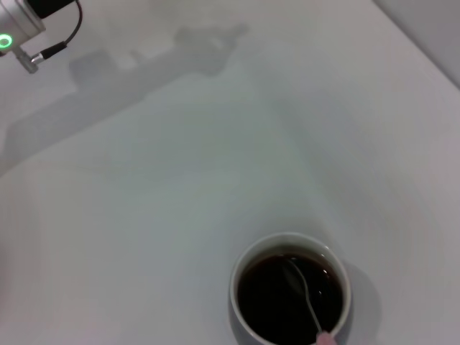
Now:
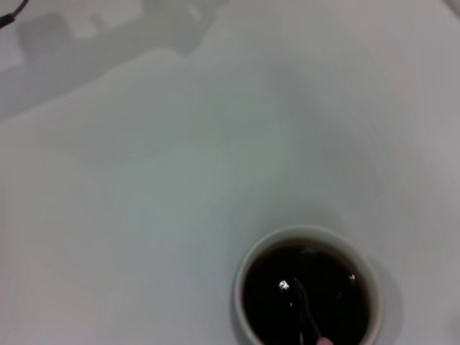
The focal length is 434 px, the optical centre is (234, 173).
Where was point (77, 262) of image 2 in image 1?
[99, 275]
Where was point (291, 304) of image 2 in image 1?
[282, 300]
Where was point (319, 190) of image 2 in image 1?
[305, 208]
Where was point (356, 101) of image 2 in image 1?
[335, 132]
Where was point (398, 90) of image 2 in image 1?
[372, 121]
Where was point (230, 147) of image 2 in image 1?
[228, 174]
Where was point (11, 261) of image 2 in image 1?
[43, 276]
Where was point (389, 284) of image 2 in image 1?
[367, 286]
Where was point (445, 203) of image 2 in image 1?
[415, 215]
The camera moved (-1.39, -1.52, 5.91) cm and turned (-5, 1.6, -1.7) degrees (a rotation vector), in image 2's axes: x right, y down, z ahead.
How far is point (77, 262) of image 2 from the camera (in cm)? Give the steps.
Same point in image 1: (99, 275)
Lens distortion: small
With the camera's turn undone = (99, 275) rotated by (5, -1.6, 1.7) degrees = (85, 232)
Parallax in y = 232 − 262 = -30 px
Pixels from centre = 232 − 173 = 59 px
Depth = (focal length × move down − pixels from centre × move ahead) / parallax = (434 × (-1.52) − 59 × 5.91) / (-30) = (-659.68 − 348.69) / (-30) = -1008.37 / (-30) = 33.6 cm
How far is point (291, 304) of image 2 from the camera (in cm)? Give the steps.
Same point in image 1: (282, 300)
Lens distortion: small
With the camera's turn undone = (282, 300) rotated by (5, -1.6, 1.7) degrees = (266, 261)
Parallax in y = 261 − 304 = -43 px
Pixels from centre = 261 − 173 = 88 px
Depth = (focal length × move down − pixels from centre × move ahead) / parallax = (434 × (-1.52) − 88 × 5.91) / (-43) = (-659.68 − 520.08) / (-43) = -1179.76 / (-43) = 27.4 cm
